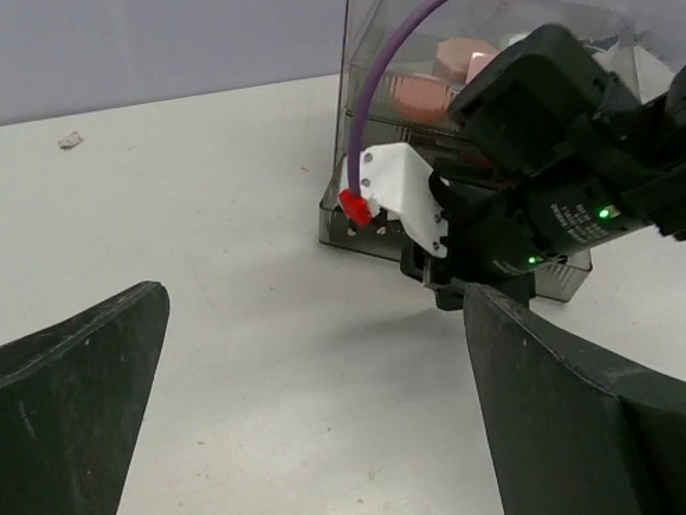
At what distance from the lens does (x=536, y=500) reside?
99mm

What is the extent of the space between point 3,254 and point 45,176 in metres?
0.106

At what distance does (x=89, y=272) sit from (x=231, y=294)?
0.132 m

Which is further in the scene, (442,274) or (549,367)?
(442,274)

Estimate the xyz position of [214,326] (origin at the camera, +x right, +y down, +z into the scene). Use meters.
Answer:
(-0.109, 0.059, 0.464)

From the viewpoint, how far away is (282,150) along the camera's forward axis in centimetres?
61.4

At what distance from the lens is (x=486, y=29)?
50.4cm

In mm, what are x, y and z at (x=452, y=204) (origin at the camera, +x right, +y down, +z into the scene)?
(70, -34, 353)

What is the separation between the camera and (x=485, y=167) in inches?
18.73

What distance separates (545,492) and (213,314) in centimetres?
40.5

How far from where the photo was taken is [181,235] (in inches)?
20.67

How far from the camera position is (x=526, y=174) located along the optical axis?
0.293m

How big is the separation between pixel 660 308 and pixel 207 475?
42.2cm

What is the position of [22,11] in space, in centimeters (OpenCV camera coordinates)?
(-32.1, -24.6, 52.5)

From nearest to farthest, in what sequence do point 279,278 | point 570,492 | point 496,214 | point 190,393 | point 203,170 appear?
point 570,492
point 496,214
point 190,393
point 279,278
point 203,170

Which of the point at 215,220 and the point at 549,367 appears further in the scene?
the point at 215,220

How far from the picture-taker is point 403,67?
1.599ft

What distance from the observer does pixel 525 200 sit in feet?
1.022

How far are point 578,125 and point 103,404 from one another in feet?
0.778

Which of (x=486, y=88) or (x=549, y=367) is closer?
(x=549, y=367)

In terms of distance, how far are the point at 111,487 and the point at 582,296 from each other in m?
0.482

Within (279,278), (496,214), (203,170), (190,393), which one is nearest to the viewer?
(496,214)

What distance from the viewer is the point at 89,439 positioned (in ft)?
0.347
